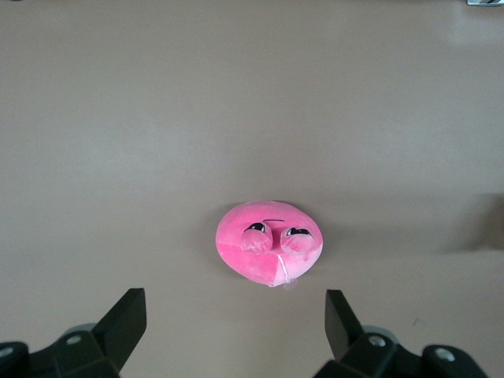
is the pink toy at column 269, row 242 on the gripper's right side
Yep.
Determine if the end effector, advanced 0.2 m along its pointing direction, would still be short of the pink toy at column 269, row 242.
Yep.
